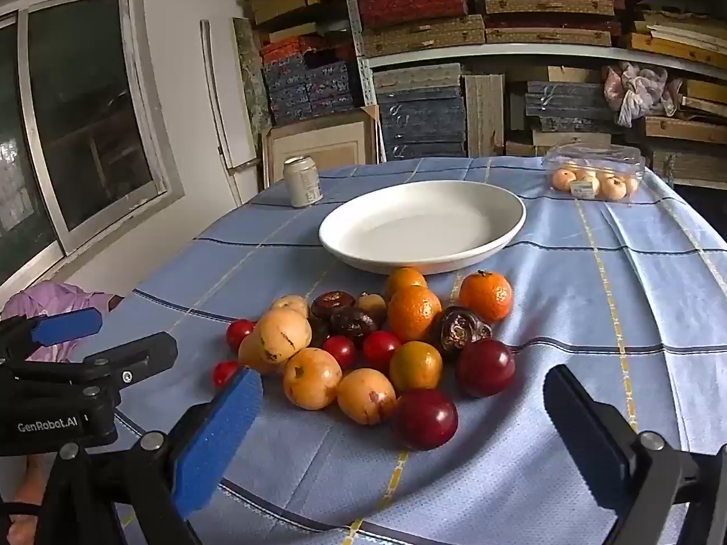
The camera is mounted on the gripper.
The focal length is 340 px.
Query: The small red fruit at pixel (485, 367) should sit in the middle of the final image. Adding canvas is not allowed, only trimming: which side, left or right?
Result: Left.
Query: To set a sponge in the opposite half of the image from the small red fruit at pixel (485, 367), should the robot put it in the right or left half?
Result: Left.
